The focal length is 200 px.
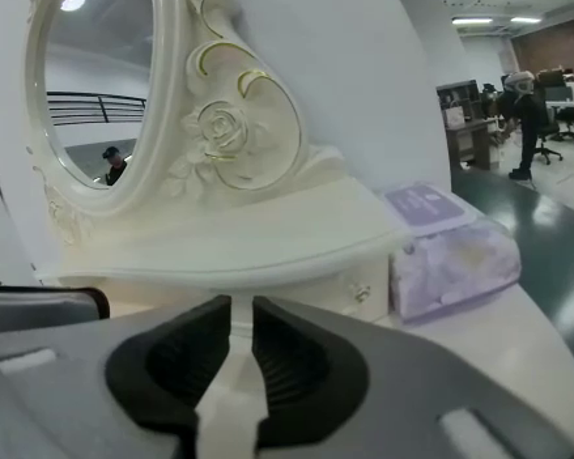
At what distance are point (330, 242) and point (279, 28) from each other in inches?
9.93

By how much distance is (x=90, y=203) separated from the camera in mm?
259

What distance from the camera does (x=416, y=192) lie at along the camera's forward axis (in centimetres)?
19.8

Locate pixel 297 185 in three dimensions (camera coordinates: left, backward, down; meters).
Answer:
(-0.013, -0.229, -0.051)

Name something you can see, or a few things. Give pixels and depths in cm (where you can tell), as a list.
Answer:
- small knob (358, 290): 14.3 cm
- lilac tissue pack (449, 246)
- mirror shelf (250, 232)

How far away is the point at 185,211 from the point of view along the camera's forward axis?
0.26 meters

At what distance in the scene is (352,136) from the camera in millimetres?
224

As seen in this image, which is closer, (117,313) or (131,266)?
(131,266)

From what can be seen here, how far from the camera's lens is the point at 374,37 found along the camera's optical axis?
0.567ft

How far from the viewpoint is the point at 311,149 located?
212mm

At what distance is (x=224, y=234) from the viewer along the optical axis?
0.18 metres

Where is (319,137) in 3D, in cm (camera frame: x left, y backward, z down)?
(-4.2, -22.3, -10.8)

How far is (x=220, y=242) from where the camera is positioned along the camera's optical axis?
0.547 ft

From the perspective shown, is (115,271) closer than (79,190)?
Yes

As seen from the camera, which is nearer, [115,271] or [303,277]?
[303,277]

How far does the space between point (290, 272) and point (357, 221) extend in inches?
2.25

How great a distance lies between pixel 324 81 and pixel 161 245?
27.6 cm

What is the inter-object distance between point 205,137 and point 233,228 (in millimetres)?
105
